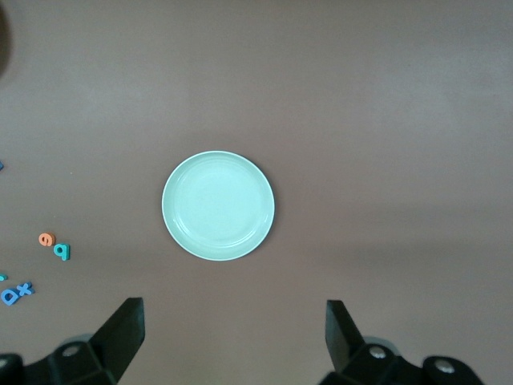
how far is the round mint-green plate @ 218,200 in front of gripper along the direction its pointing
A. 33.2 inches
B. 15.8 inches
B. 15.8 inches

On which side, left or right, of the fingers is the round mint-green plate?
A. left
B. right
A. left

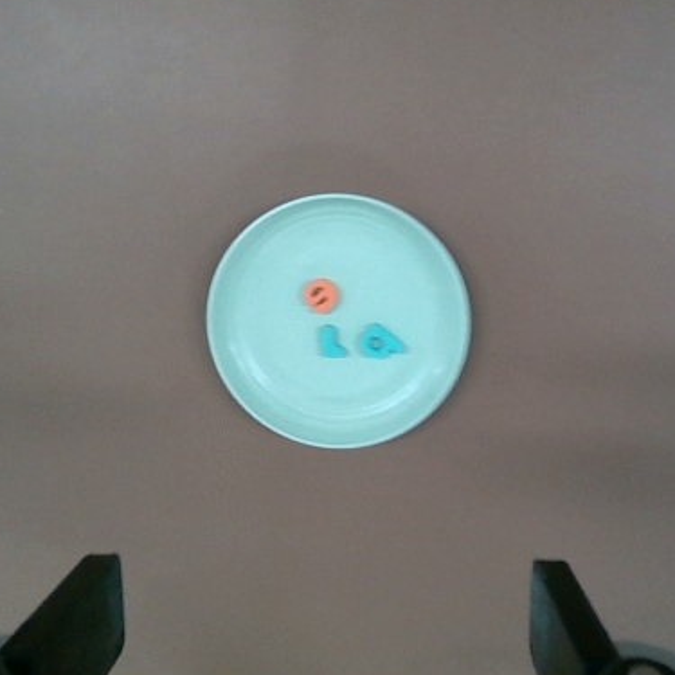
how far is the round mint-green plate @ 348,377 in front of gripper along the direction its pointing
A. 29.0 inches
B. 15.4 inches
B. 15.4 inches

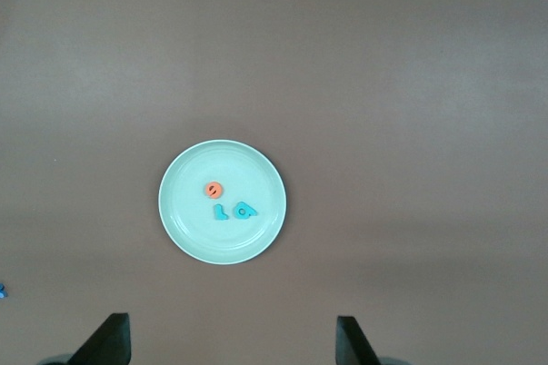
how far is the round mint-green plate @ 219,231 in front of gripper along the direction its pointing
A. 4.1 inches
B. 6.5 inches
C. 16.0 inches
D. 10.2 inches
C. 16.0 inches

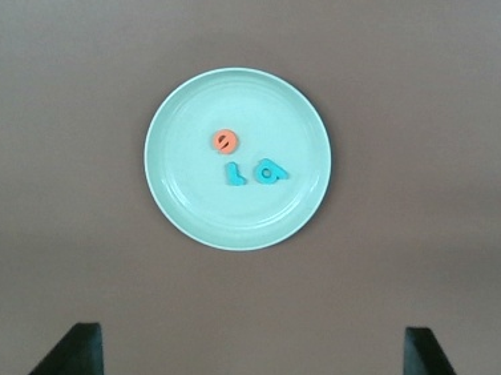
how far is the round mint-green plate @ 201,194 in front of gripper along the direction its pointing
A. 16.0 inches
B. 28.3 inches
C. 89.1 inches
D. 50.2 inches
A. 16.0 inches

